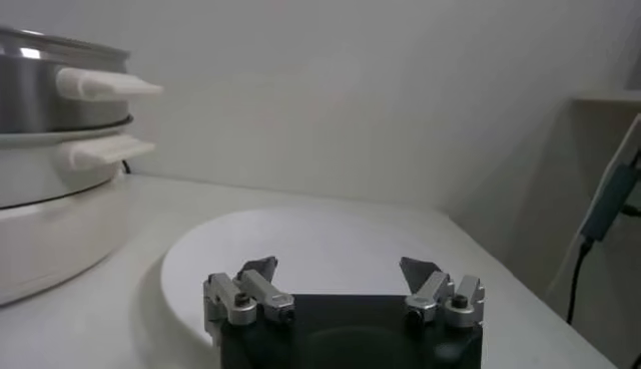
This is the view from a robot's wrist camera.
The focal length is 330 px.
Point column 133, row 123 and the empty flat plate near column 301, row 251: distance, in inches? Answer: 16.8
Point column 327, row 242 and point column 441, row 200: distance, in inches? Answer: 13.4
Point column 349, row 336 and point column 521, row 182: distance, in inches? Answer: 27.3
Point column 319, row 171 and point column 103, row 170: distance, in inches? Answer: 15.6
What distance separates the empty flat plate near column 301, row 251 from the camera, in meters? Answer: 0.437
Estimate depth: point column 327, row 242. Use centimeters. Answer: 46.1
